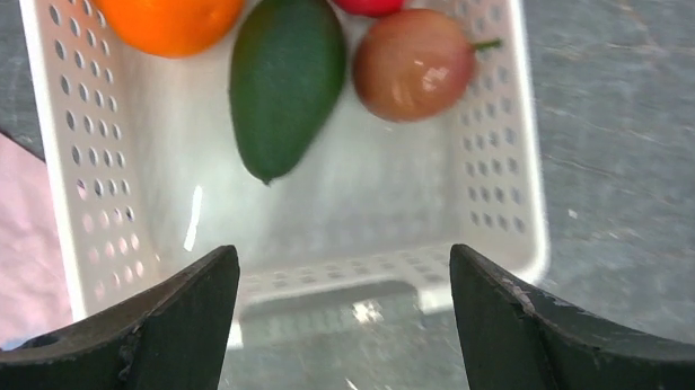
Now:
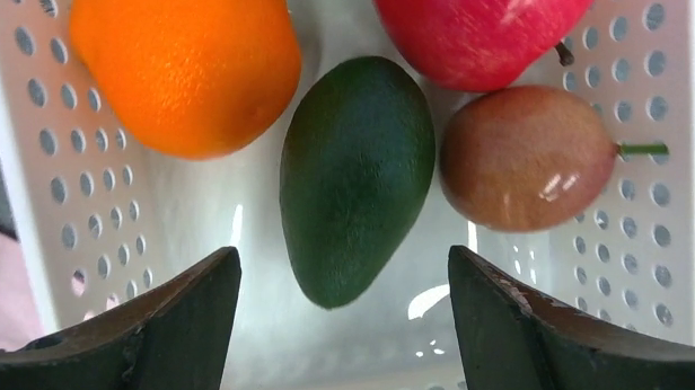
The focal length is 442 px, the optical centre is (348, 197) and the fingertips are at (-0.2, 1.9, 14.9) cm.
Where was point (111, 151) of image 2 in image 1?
[97, 50]
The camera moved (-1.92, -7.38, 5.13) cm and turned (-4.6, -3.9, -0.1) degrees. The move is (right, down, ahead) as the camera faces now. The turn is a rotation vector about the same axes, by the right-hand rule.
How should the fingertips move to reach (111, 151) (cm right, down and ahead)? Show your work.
Same point in image 1: (97, 50)
Lens distortion: small
Without the rotation = (97, 50) rotated by (4.6, 3.9, 0.1) degrees = (129, 15)
Disparity in y = 15 - 151 = -136 px
Pixels from centre = 15 - 197 = -182 px
Depth = (focal length * move down - pixels from centre * move ahead) / disparity = (442 * (-7.38) - (-182) * 5.13) / (-136) = (-3261.96 - (-933.66)) / (-136) = -2328.3 / (-136) = 17.1 cm
Right of the camera = (x - centre x) * depth / focal length = (111 - 348) * 17.1 / 442 = -9.2 cm
Down from the camera = (y - centre y) * depth / focal length = (151 - 197) * 17.1 / 442 = -1.8 cm
From the fingertips = (right, down, depth) - fingertips = (-9.2, -1.8, 17.1) - (-0.2, 1.9, 14.9) = (-9.0, -3.7, 2.2) cm
Between the fingers? no
